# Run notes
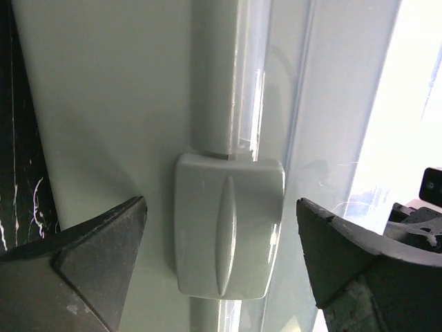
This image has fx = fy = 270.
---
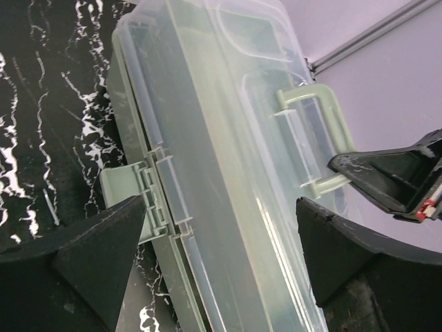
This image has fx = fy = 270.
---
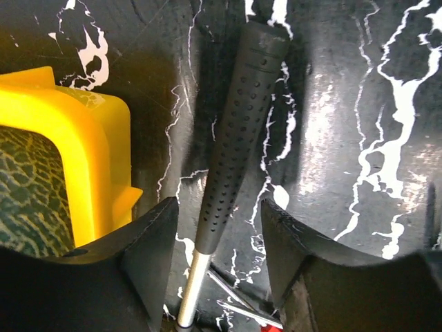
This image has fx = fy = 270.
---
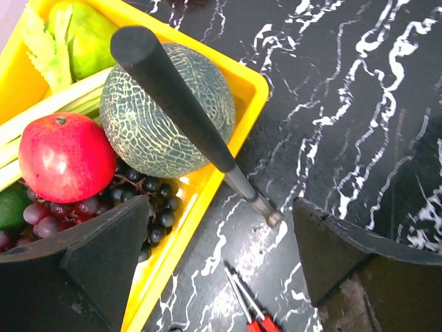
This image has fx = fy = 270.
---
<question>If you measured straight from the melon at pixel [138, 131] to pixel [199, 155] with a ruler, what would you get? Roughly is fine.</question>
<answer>Around 2 inches, point to point.</answer>
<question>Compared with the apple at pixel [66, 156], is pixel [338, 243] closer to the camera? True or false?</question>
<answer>True.</answer>
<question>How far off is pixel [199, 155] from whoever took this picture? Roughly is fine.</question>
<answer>It's 9 inches away.</answer>
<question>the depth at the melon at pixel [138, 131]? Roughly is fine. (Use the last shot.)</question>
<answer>It's roughly 8 inches from the lens.</answer>
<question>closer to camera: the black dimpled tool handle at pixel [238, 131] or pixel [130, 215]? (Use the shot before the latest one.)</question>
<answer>It looks like the black dimpled tool handle at pixel [238, 131] is nearer.</answer>
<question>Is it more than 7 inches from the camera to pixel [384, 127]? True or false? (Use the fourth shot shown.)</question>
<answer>True.</answer>
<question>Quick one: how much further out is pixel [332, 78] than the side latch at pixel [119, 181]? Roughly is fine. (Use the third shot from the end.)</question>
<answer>Roughly 20 inches farther from the camera.</answer>
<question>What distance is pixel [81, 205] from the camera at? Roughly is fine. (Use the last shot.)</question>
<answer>I'd estimate 10 inches.</answer>
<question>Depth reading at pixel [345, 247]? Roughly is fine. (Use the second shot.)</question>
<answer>That's 4 inches.</answer>
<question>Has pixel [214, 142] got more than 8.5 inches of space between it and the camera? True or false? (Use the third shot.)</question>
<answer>False.</answer>
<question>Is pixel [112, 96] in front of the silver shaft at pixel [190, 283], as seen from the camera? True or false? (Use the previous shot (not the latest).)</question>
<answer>True.</answer>
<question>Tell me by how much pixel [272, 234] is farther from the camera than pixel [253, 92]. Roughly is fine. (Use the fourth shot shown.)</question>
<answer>I'd say 2 inches.</answer>
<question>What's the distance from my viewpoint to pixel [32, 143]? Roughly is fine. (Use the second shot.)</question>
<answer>It's roughly 13 inches from the lens.</answer>
